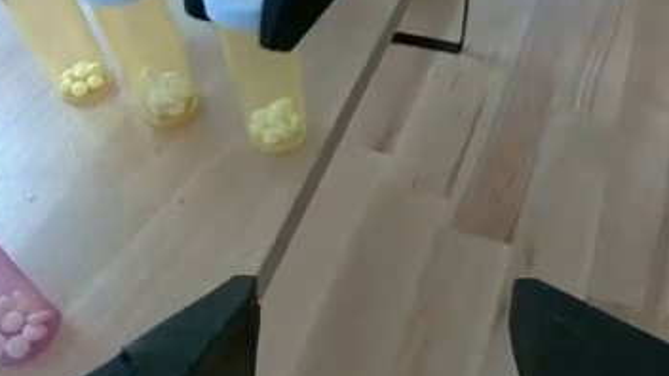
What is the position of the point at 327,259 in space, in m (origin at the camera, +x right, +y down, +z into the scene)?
(-0.004, 0.042, 0.365)

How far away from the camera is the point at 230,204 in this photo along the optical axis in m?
0.209

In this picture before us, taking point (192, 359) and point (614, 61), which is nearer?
point (192, 359)

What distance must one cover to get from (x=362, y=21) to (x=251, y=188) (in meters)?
0.097

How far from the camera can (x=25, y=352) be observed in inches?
6.96

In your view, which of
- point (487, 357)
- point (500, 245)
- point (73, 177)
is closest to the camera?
point (73, 177)

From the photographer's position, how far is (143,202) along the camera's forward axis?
8.38 inches

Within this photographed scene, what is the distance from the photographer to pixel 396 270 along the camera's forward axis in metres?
0.355

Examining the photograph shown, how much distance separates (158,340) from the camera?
77mm

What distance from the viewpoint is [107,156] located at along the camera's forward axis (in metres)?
0.228

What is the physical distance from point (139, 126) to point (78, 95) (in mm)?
32

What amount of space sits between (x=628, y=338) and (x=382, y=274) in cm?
27.6

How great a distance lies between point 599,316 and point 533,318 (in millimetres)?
11

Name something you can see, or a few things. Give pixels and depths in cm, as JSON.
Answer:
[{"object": "shelf", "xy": [109, 215], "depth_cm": 21.1}, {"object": "yellow bottle", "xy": [267, 82], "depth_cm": 20.4}]

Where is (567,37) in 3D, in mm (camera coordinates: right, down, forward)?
(177, -115, 466)

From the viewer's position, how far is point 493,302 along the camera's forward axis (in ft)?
1.103

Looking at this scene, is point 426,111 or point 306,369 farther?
point 426,111

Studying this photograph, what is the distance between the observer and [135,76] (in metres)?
0.220
